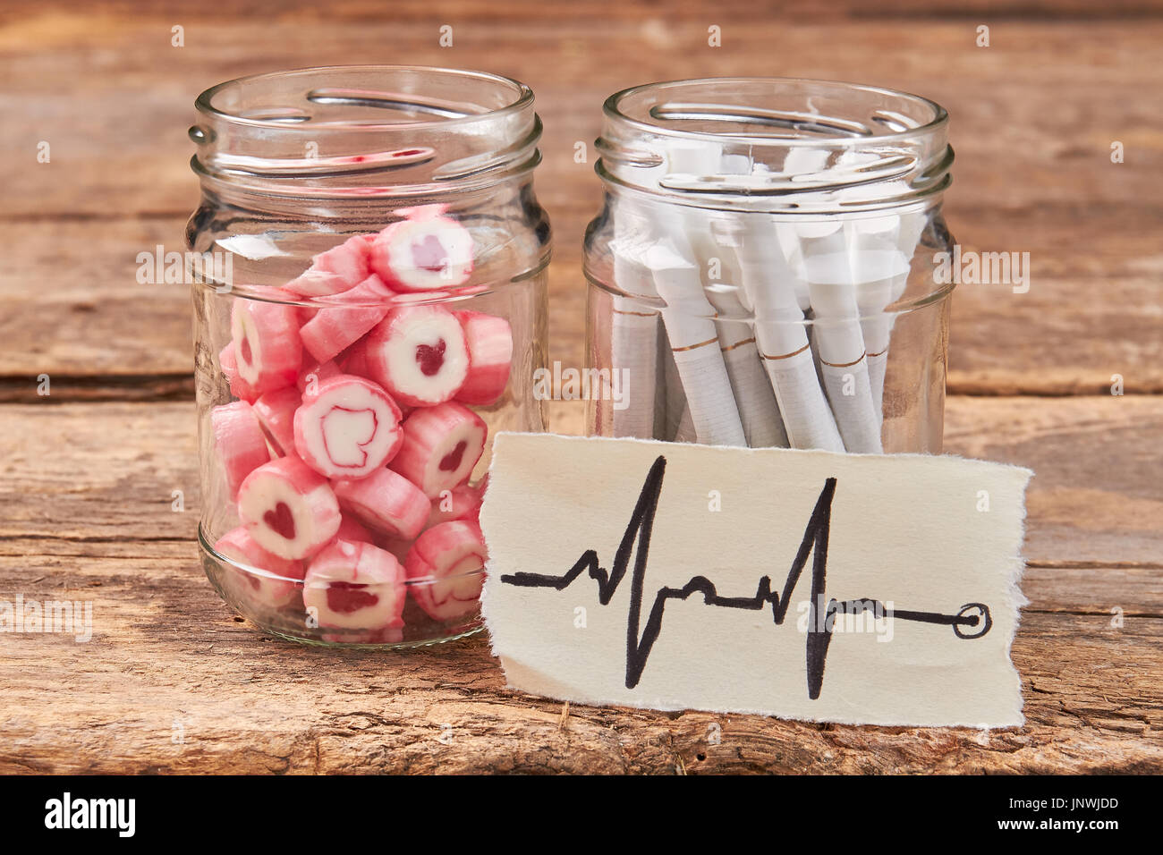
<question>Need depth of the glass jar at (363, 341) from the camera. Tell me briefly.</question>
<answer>Somewhere near 348 millimetres.</answer>
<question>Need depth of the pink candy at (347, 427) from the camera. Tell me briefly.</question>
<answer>Somewhere near 341 millimetres.</answer>
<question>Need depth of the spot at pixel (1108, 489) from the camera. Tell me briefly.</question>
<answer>Somewhere near 438 millimetres.</answer>
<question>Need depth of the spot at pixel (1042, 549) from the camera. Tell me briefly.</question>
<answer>Somewhere near 410 millimetres.</answer>
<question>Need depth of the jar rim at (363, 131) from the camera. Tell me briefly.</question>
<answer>Somewhere near 336 millimetres.</answer>
